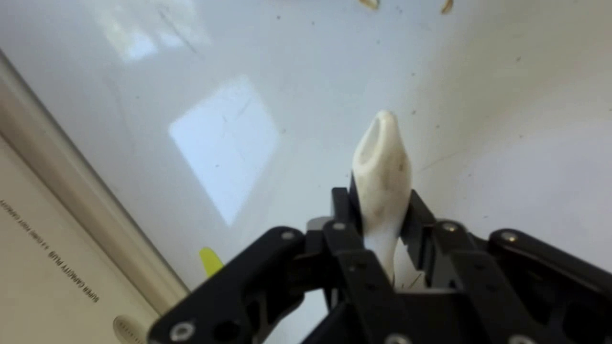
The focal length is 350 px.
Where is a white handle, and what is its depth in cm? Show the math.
Location: (381, 163)
Opposite edges: (358, 200), (410, 191)
Size in pixels = √((410 - 358)² + (200 - 191)²) = 53 px
Actual size ≈ 2.3 cm
Depth = focal length × actual size / size in pixels = 350 × 2.3 / 53 = 15.2 cm
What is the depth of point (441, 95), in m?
0.181
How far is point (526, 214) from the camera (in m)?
0.206
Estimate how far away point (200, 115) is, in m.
0.216
